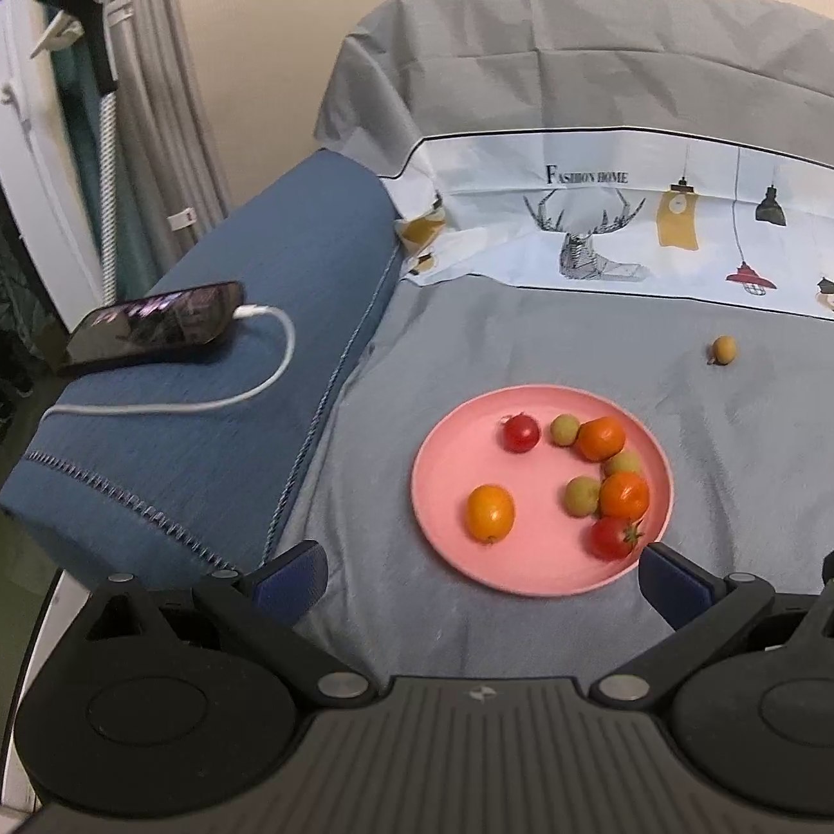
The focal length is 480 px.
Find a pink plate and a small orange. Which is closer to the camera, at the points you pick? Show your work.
Pink plate: pixel (543, 558), depth ~ 32.7 cm
Small orange: pixel (600, 439), depth ~ 36.9 cm
Depths: 32.7 < 36.9
Closer to the camera: pink plate
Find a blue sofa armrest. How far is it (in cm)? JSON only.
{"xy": [168, 500], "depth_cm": 22.2}
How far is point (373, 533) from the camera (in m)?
0.339
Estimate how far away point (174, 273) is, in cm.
35.5
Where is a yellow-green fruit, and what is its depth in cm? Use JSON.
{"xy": [564, 428], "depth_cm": 38.7}
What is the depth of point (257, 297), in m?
0.332
